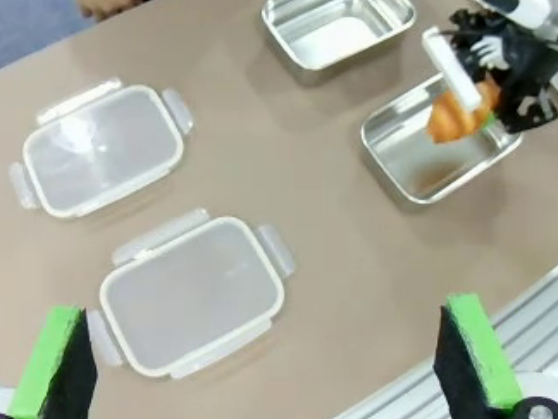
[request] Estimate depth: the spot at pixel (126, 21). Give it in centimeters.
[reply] 82.2 cm
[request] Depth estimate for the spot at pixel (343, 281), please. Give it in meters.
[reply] 0.700 m
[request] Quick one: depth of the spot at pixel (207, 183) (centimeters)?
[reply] 73.7 cm
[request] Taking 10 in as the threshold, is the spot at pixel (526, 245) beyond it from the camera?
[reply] yep
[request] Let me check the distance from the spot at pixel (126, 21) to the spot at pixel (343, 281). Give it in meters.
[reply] 0.460 m
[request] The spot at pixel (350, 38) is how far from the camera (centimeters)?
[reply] 82.7 cm
